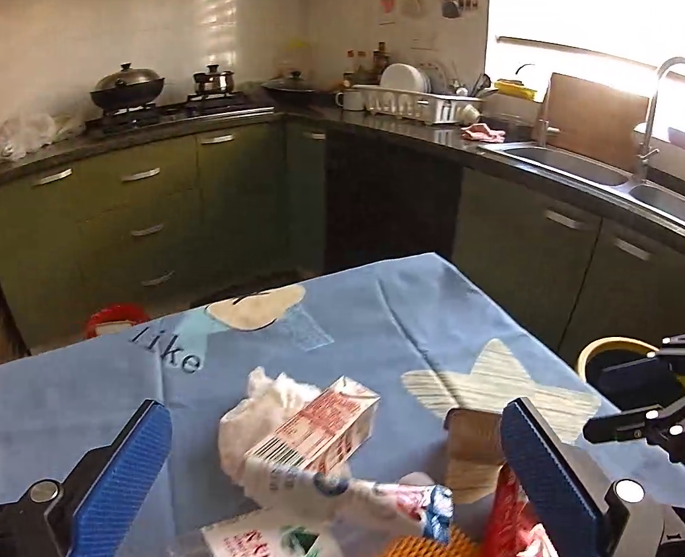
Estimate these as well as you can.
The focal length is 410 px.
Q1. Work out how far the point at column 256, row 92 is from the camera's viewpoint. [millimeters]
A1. Roughly 1782 millimeters.

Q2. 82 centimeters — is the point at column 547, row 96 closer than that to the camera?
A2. no

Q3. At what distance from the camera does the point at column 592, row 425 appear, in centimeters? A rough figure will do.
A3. It's roughly 23 centimeters from the lens.

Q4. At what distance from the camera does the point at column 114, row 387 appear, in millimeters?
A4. That's 349 millimeters.

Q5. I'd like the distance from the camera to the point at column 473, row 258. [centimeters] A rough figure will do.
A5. 112 centimeters.

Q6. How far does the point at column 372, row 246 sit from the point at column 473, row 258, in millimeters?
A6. Best guess: 436 millimeters.

